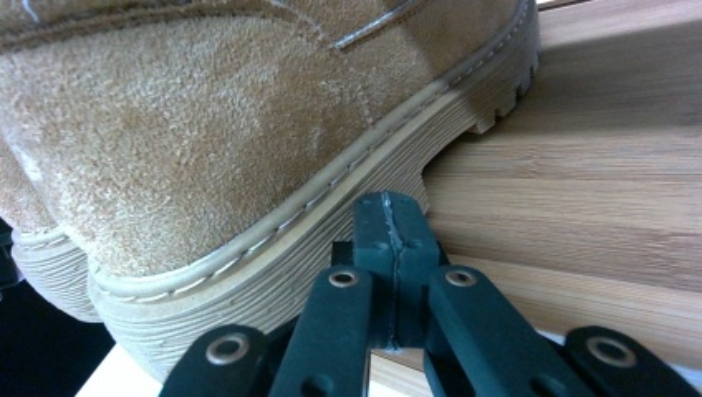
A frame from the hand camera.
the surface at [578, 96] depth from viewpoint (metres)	0.165
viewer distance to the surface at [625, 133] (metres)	0.140
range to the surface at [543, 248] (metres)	0.120
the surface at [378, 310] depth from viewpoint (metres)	0.082
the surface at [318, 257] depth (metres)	0.100
